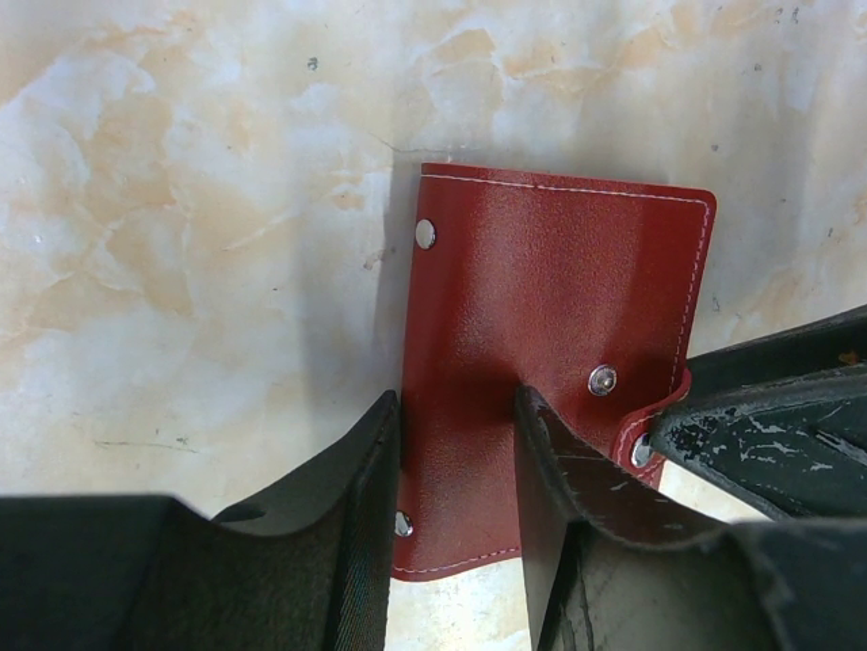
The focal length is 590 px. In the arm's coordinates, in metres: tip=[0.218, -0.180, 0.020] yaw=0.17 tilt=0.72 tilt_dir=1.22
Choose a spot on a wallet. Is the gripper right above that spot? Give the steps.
Wallet: at (553, 294)
Going straight down, the gripper lands at: (460, 401)
Error right in the picture ≈ 0.020 m
Error up in the picture ≈ 0.027 m
Picture right, in the arm's axes = (cos(yaw), sin(yaw)) = (cos(0.17), sin(0.17)) = (0.986, 0.169)
Picture up, in the arm's axes = (-sin(yaw), cos(yaw)) = (-0.169, 0.986)
Move = error right × picture right + error up × picture up = 0.020 × (0.986, 0.169) + 0.027 × (-0.169, 0.986) = (0.015, 0.030) m
New position = tip + move = (0.218, -0.180) + (0.015, 0.030) = (0.233, -0.150) m
Length of the move = √(0.015² + 0.030²) = 0.034 m
Lined up (within 0.02 m)? 0.034 ≥ 0.02, so no
